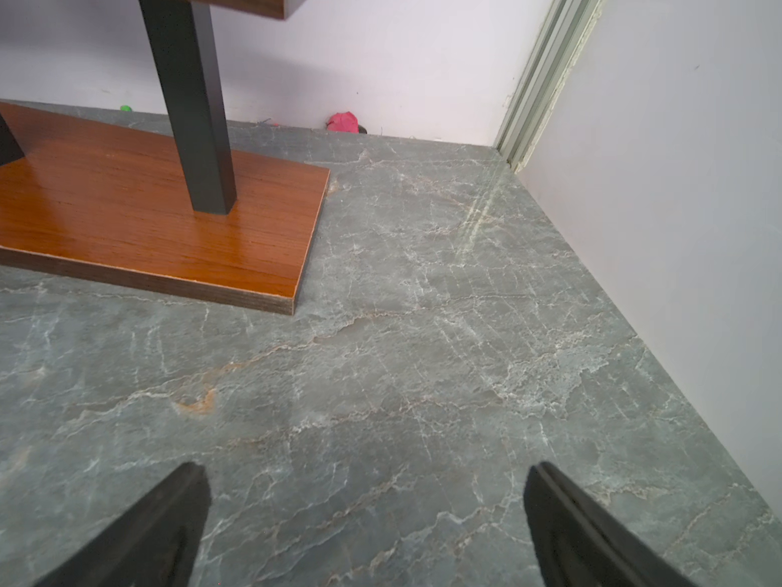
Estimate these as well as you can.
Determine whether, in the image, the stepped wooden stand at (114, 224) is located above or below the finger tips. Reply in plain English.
The stepped wooden stand at (114, 224) appears above the finger tips in the image.

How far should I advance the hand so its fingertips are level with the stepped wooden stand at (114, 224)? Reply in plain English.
15.5 centimeters forward.

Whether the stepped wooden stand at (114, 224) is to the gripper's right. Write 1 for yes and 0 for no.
0

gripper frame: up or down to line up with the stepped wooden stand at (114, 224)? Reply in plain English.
The gripper should go up.

